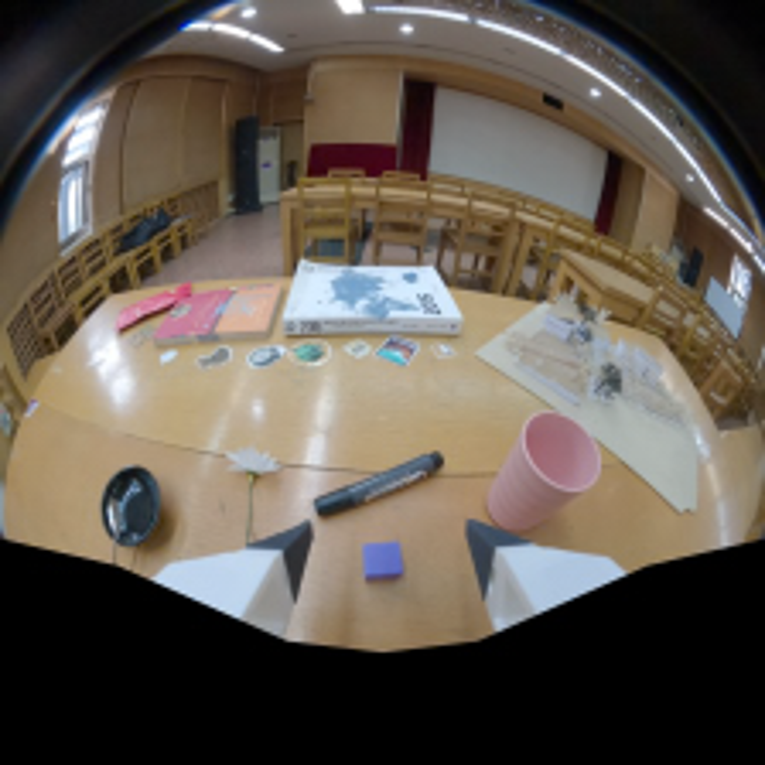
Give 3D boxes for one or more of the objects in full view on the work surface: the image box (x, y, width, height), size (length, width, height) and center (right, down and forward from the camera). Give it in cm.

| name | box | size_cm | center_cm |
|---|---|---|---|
| pink cup | [488, 413, 113, 120] | [8.5, 7.9, 10.3] | [14.2, 8.8, 24.0] |
| white flower | [225, 447, 55, 28] | [5.7, 2.2, 2.2] | [-13.1, 8.3, 27.4] |
| black marker pen | [314, 451, 130, 65] | [13.0, 2.0, 2.3] | [0.0, 9.9, 27.0] |

